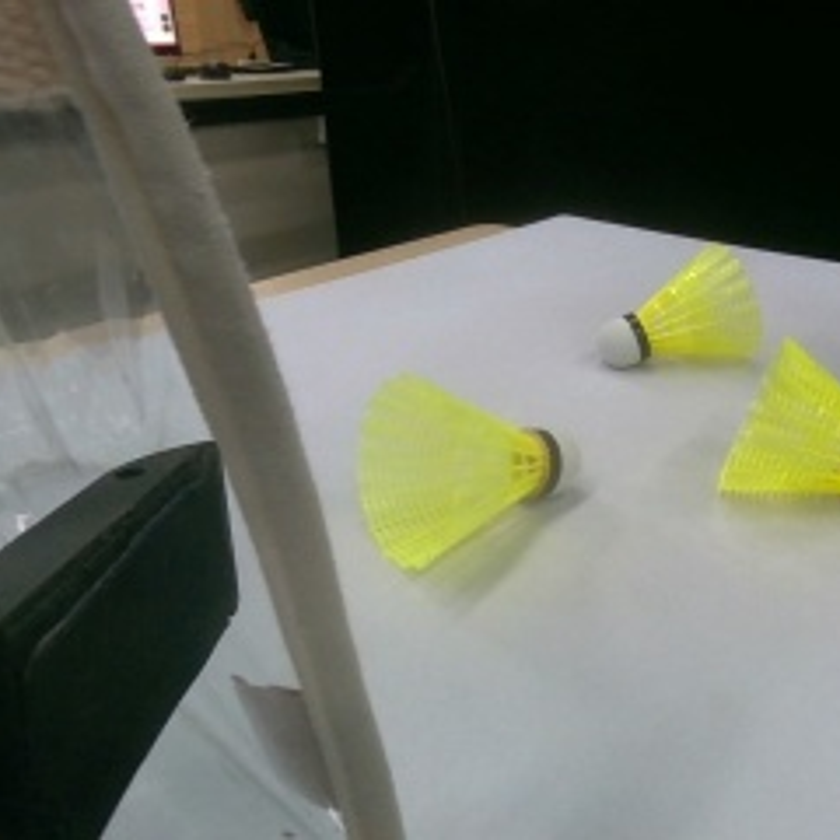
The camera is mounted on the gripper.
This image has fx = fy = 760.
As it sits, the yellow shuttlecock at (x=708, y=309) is 51 mm tall.
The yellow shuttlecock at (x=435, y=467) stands 54 mm high.
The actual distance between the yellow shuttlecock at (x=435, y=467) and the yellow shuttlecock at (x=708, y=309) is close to 203 mm.
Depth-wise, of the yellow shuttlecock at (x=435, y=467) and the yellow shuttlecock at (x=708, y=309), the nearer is the yellow shuttlecock at (x=435, y=467).
